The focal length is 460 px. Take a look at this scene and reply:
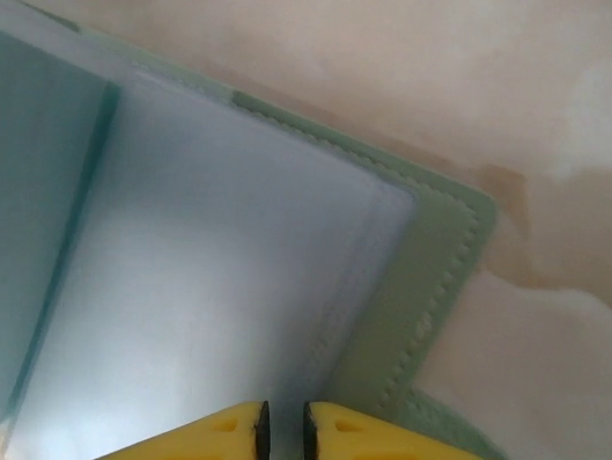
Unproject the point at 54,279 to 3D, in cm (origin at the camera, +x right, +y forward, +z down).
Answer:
(-6.0, 10.4, 1.2)

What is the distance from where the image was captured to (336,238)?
0.293ft

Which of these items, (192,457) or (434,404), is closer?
(192,457)

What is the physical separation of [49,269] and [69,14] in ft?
0.201

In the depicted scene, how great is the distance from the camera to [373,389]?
0.092 meters

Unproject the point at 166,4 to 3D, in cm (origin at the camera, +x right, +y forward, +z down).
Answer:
(-3.2, 10.3, -5.1)

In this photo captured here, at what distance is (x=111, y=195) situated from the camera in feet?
0.329

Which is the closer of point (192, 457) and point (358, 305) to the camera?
point (192, 457)

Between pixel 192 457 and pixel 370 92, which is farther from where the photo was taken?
pixel 370 92

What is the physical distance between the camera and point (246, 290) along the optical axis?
0.093 meters

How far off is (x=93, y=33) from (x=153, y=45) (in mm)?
16

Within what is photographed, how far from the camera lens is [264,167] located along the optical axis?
9.2 cm

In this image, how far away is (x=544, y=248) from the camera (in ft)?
0.287

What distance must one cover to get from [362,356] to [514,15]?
7.0 cm

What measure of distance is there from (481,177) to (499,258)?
0.052 ft

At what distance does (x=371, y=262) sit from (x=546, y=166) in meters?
0.037

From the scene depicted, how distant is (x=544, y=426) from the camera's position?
0.291ft

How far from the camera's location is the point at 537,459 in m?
0.089

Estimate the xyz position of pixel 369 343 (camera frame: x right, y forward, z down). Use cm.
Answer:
(1.3, 9.1, 2.3)

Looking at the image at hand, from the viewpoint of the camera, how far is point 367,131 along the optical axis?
0.094 meters

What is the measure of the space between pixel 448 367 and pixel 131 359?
69mm
